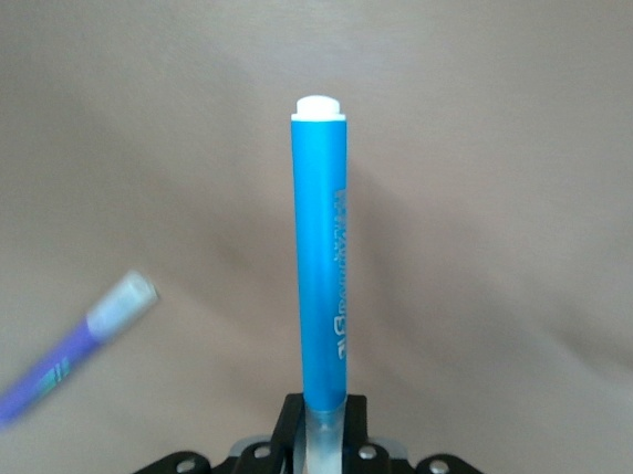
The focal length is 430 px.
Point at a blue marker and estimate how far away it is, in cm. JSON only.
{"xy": [318, 122], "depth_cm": 10.5}
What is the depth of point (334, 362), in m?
0.135
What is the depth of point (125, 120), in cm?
19.6
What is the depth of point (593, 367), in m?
0.221
